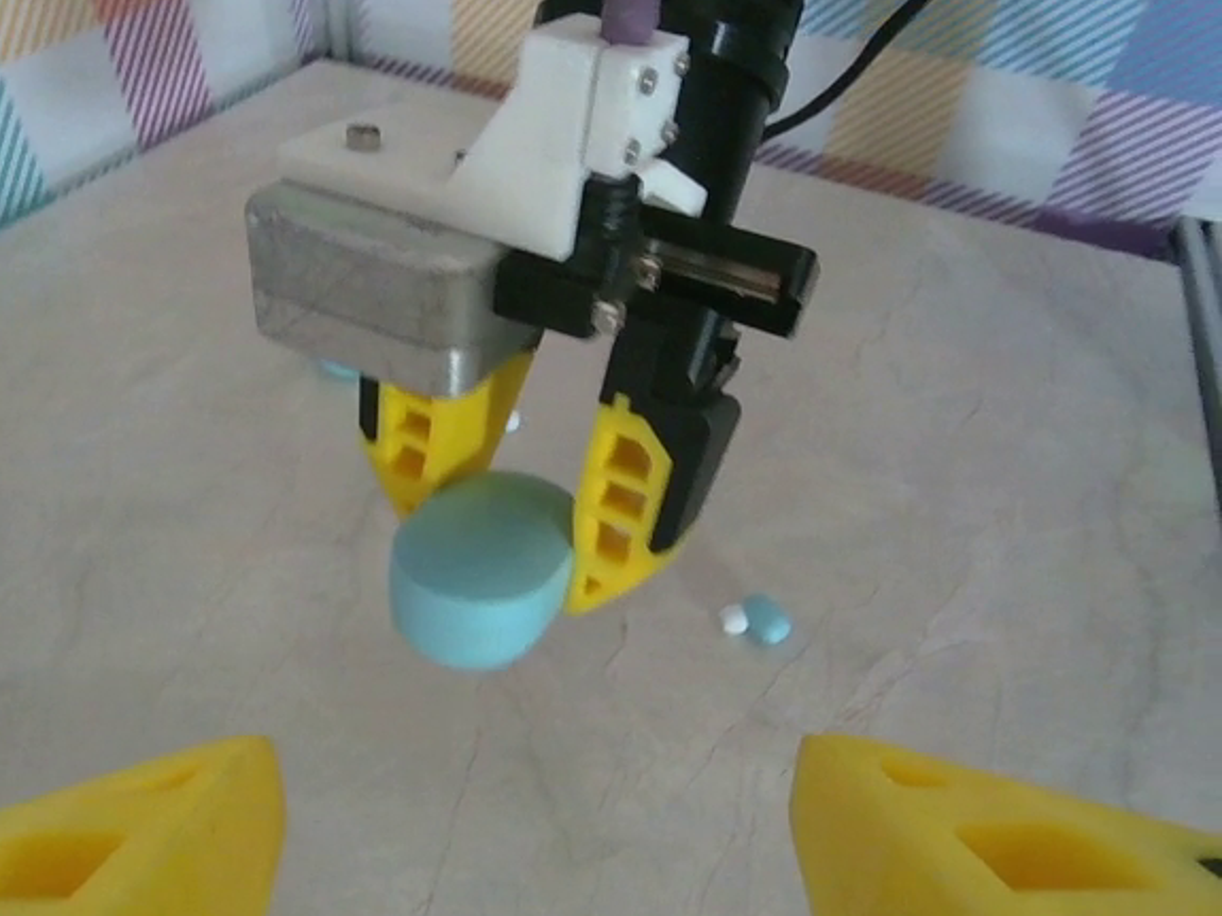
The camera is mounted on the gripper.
Which way the case at (481, 570) moves to reach the earbud, left or right in the image: right.
Along the camera's depth axis, the case at (481, 570) relative to the earbud is closer.
